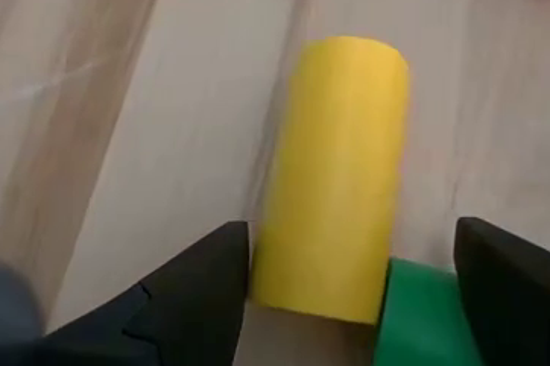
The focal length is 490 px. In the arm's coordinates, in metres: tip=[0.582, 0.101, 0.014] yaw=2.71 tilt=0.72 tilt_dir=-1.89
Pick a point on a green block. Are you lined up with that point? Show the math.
Green block: at (424, 347)
Where the gripper would land if lowered straight down: (352, 240)
Error right in the image ≈ 0.012 m
Error up in the image ≈ -0.022 m
Image right, in the arm's axes = (cos(yaw), sin(yaw)) = (cos(2.71), sin(2.71)) = (-0.908, 0.418)
Image up, in the arm's axes = (-sin(yaw), cos(yaw)) = (-0.418, -0.908)
Move = error right × image right + error up × image up = 0.012 × (-0.908, 0.418) + (-0.022) × (-0.418, -0.908) = (-0.002, 0.025) m
Target = tip + move = (0.582, 0.101) + (-0.002, 0.025) = (0.580, 0.126) m
Distance to move = √((-0.002)² + 0.025²) = 0.025 m
Lined up (within 0.02 m)? 0.025 ≥ 0.02, so no
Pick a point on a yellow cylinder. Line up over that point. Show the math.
Yellow cylinder: at (331, 178)
Where the gripper would land if lowered straight down: (352, 240)
Error right in the image ≈ -0.004 m
Error up in the image ≈ 0.010 m
Image right, in the arm's axes = (cos(yaw), sin(yaw)) = (cos(2.71), sin(2.71)) = (-0.908, 0.418)
Image up, in the arm's axes = (-sin(yaw), cos(yaw)) = (-0.418, -0.908)
Move = error right × image right + error up × image up = -0.004 × (-0.908, 0.418) + 0.010 × (-0.418, -0.908) = (-0.001, -0.011) m
Target = tip + move = (0.582, 0.101) + (-0.001, -0.011) = (0.581, 0.090) m
Distance to move = √((-0.001)² + (-0.011)²) = 0.011 m
Lined up already (within 0.02 m)? 0.011 < 0.02, so yes
